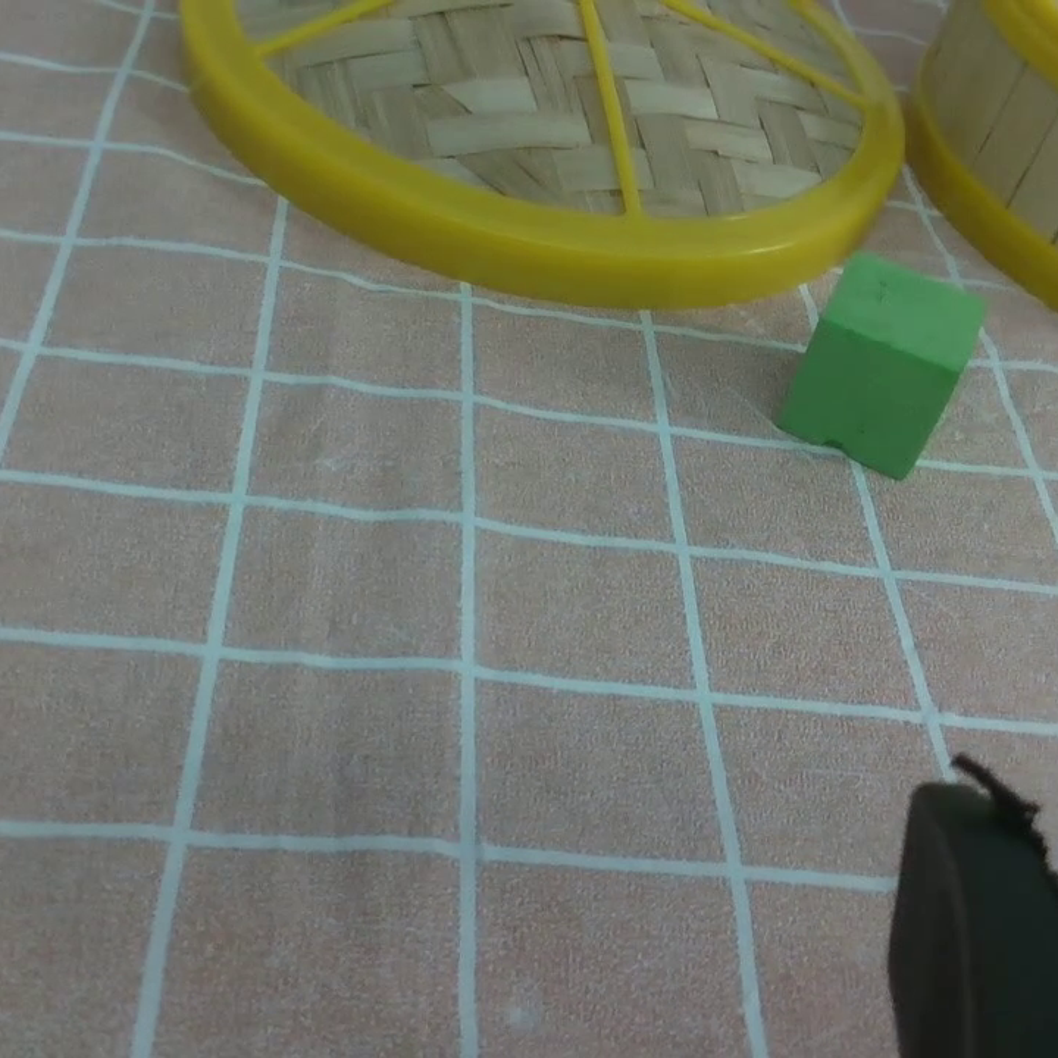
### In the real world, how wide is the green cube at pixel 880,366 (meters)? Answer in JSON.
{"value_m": 0.032}

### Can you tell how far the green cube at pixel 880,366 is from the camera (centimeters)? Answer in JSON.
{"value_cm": 27.9}

